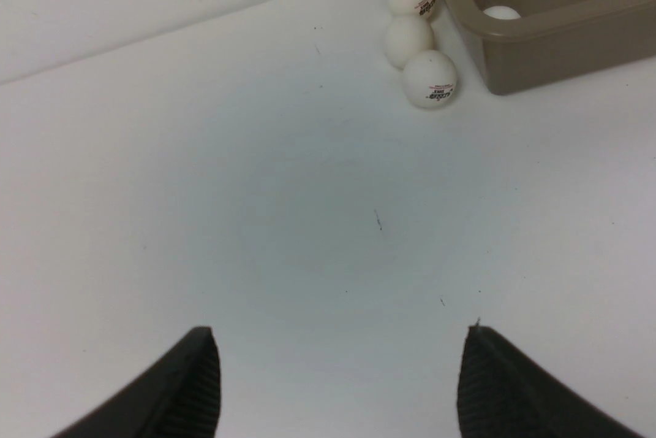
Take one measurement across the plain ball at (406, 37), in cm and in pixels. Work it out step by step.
Physical span ≈ 3.8 cm
Opposite edges: (385, 52), (428, 23)
Apparent span = sqrt((428 - 385)^2 + (52 - 23)^2) = 52 px
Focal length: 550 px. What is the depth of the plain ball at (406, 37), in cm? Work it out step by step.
Depth = focal length * physical span / apparent span = 550 * 3.8 / 52 = 40.2 cm
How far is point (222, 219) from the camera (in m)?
0.393
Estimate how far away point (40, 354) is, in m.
0.359
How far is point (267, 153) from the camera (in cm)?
41.8
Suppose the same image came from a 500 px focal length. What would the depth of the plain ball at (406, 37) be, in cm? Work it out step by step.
Depth = focal length * physical span / apparent span = 500 * 3.8 / 52 = 36.5 cm
